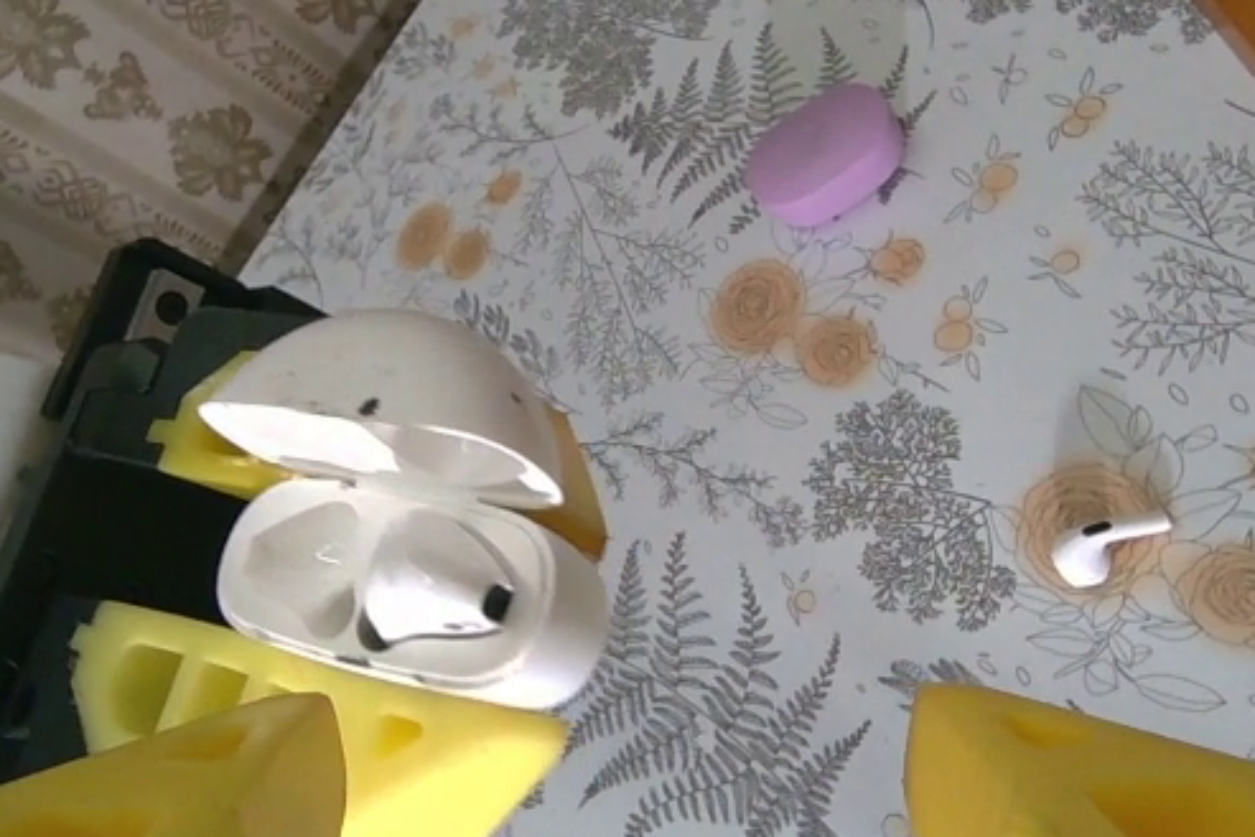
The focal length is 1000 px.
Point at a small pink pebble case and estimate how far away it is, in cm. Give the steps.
Location: (836, 151)
Edge pixels: (758, 203), (892, 114)
Apparent size = sqrt((892 - 758)^2 + (203 - 114)^2) = 161 px
Actual size: about 5.7 cm
Depth = focal length * actual size / apparent size = 1000 * 5.7 / 161 = 35.4 cm
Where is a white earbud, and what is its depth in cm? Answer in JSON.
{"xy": [1078, 550], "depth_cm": 27.8}
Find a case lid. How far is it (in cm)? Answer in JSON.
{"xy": [406, 400], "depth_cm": 10.4}
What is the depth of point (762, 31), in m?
0.44
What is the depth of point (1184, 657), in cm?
26.4
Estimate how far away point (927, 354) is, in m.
0.34
